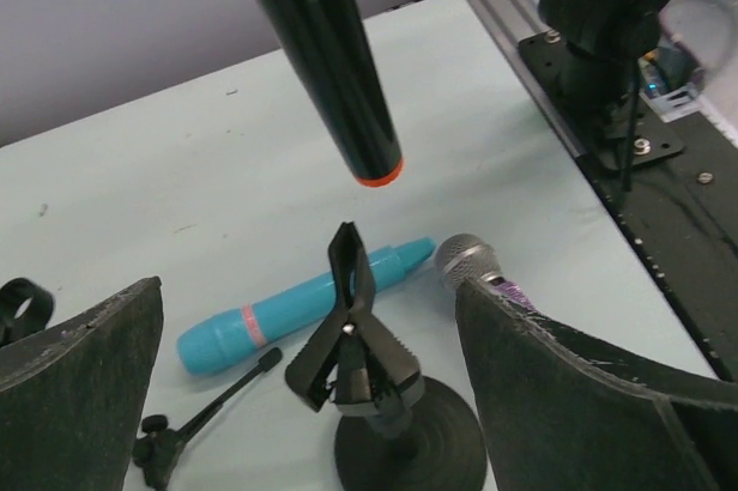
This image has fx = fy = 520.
Question: Does aligning the hand with the light blue microphone seen at [223, 340] involve moving right?
Answer: No

Question: How far left/right must the TCP travel to sit in line with the glittery purple microphone seen at [464, 259] in inches? Roughly is fine. Say it as you would aloud.
Answer: Right by five inches

Question: How far ahead of the fingertips is the light blue microphone seen at [223, 340], measured along the gripper's pointing direction in inches? Roughly is fine. Say it as you would aloud.
Answer: Five inches

Question: how far is the glittery purple microphone seen at [464, 259] in front of gripper along the direction its pointing
Answer in inches. Roughly is fine. Say it as you would aloud.
Answer: Six inches

